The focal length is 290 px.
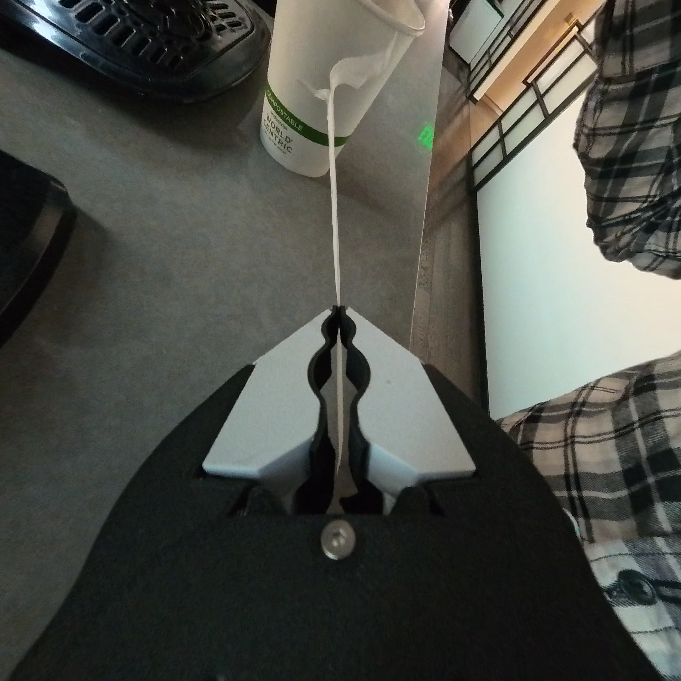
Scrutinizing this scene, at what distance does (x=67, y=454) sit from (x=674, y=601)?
279 millimetres

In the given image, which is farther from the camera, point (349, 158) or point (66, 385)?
point (349, 158)

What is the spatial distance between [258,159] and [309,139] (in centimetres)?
4.2

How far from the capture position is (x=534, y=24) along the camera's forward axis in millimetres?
3792

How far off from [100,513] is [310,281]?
15.4 cm

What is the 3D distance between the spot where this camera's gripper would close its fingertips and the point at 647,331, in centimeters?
179.9

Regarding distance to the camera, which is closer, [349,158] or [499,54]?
[349,158]

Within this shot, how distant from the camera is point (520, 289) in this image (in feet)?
6.595

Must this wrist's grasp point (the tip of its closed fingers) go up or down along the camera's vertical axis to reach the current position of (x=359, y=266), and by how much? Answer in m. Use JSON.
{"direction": "up", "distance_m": 0.043}

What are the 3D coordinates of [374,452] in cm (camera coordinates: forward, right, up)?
(6.8, 0.8, -2.7)

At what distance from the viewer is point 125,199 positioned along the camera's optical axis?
157 mm

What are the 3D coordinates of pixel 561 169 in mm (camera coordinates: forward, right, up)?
(2150, 1662, 1288)

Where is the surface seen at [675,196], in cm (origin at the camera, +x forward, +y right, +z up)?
(26.3, 30.8, 13.3)

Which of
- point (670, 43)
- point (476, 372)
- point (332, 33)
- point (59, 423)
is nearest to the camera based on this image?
point (59, 423)

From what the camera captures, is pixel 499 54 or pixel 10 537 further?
pixel 499 54

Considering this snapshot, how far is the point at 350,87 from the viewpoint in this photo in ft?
0.574

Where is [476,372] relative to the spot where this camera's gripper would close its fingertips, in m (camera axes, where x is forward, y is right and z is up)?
(1.827, 0.939, -0.235)

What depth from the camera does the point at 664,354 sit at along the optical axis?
121.3 cm

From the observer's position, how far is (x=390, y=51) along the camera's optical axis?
0.164m

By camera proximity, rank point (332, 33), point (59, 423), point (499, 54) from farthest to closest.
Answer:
point (499, 54) > point (332, 33) > point (59, 423)

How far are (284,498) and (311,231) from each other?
0.189 m

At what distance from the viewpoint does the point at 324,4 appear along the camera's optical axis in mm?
146

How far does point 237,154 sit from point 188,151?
34mm

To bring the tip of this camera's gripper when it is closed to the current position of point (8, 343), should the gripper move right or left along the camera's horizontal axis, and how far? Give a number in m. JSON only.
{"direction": "left", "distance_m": 0.130}

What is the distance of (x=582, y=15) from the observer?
9.235 feet

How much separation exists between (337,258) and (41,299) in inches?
6.35

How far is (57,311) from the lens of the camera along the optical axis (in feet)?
0.403
